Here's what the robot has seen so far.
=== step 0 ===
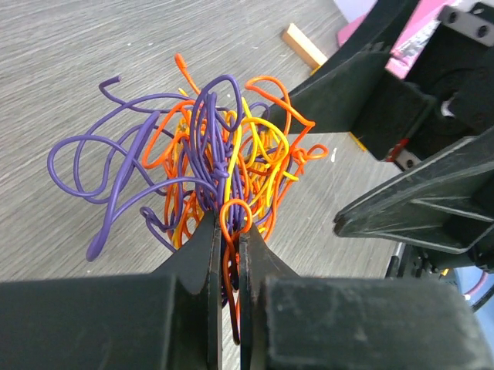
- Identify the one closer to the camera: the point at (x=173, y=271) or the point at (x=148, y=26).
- It's the point at (x=173, y=271).
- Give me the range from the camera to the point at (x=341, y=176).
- 17.0 inches or so.
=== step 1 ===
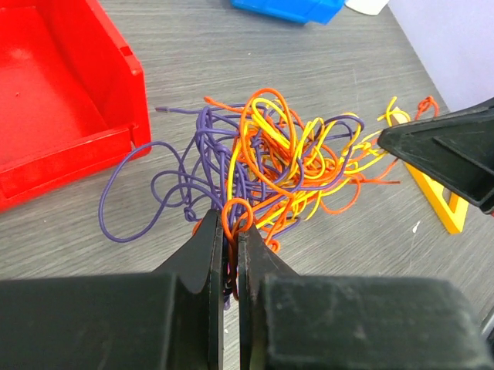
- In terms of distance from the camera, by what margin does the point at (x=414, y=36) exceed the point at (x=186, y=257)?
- Close to 23.2 inches.
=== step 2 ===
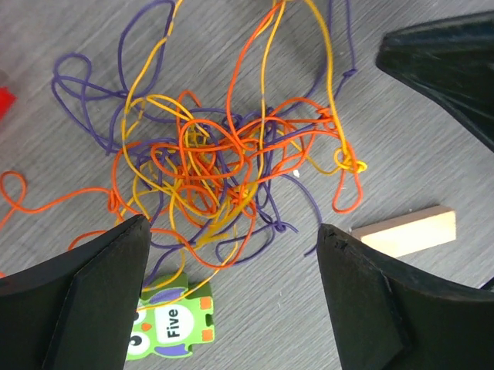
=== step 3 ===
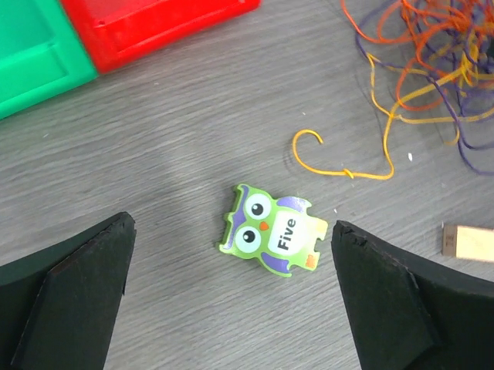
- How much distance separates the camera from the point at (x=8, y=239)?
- 8.2 inches from the camera.
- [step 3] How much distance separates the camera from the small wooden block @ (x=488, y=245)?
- It's roughly 10.4 inches from the lens.
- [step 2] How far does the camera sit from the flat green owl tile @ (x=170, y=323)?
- It's 8.5 inches away.
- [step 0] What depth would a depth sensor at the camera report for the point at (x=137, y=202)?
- About 10.0 inches from the camera.
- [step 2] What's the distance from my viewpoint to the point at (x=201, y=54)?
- Somewhere near 7.7 inches.
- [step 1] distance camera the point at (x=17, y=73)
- 10.2 inches or so.
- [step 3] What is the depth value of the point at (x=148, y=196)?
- Roughly 9.0 inches.
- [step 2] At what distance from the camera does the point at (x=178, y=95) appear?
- I'd say 7.9 inches.
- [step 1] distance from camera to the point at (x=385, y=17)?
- Close to 25.6 inches.
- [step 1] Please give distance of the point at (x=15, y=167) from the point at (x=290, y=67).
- 13.6 inches
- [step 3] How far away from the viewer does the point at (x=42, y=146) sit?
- The point at (x=42, y=146) sits about 8.6 inches away.
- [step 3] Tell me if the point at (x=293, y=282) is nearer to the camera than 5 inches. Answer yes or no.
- No.
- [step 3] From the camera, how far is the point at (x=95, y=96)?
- Estimated at 9.0 inches.
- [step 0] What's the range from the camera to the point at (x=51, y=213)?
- Close to 8.5 inches.
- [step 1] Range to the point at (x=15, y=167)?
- I'd say 7.7 inches.
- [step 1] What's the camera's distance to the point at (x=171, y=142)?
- Around 12.2 inches.
